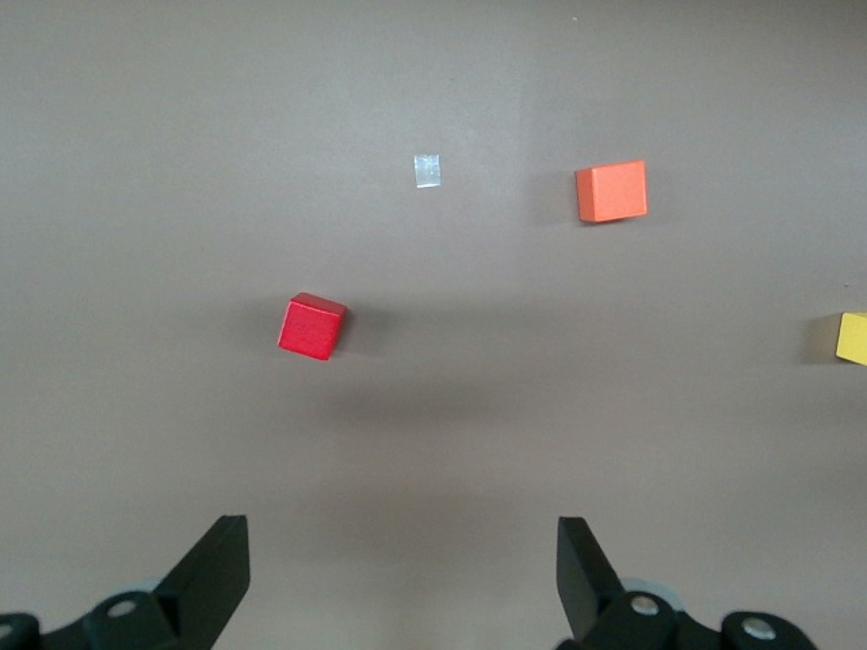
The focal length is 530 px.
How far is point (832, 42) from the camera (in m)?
0.506
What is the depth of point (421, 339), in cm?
55.4
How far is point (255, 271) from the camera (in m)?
0.530
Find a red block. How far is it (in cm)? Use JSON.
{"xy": [314, 318], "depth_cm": 49.5}
